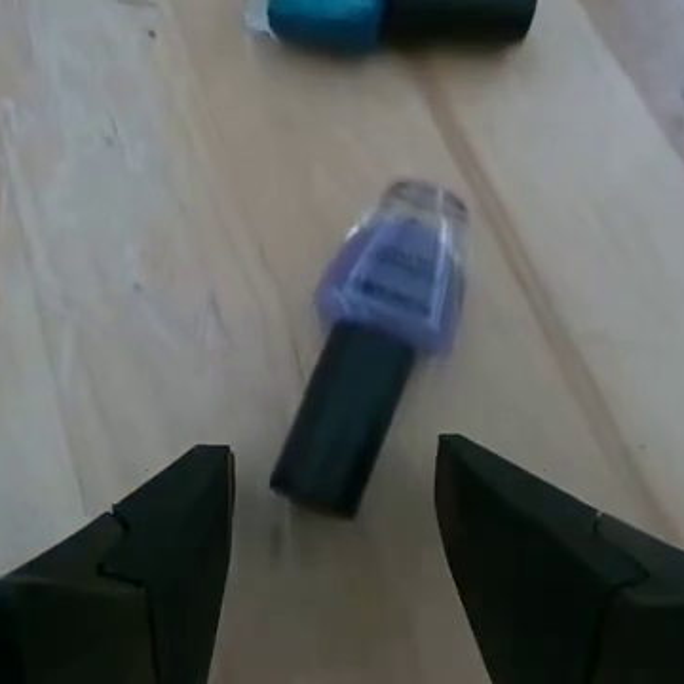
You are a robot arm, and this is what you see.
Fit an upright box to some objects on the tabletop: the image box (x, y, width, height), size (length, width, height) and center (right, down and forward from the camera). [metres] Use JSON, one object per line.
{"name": "purple nail polish bottle", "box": [272, 180, 195, 337], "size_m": [0.071, 0.025, 0.017], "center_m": [0.007, -0.003, 0.116]}

